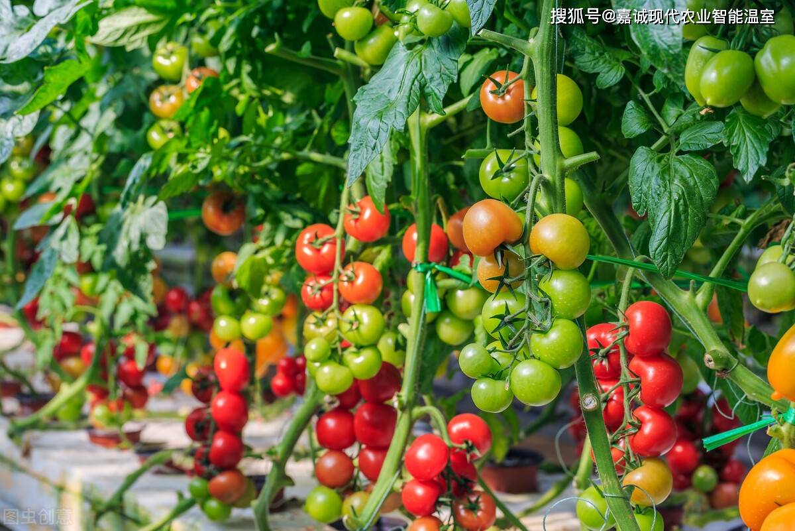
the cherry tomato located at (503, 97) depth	79.5 cm
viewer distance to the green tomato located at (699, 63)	72.1 cm
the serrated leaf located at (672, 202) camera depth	73.2 cm
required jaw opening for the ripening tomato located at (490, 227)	3.3 cm
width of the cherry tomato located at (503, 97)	2.8 cm
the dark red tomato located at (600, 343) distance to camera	85.1 cm
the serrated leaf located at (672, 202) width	4.7 cm
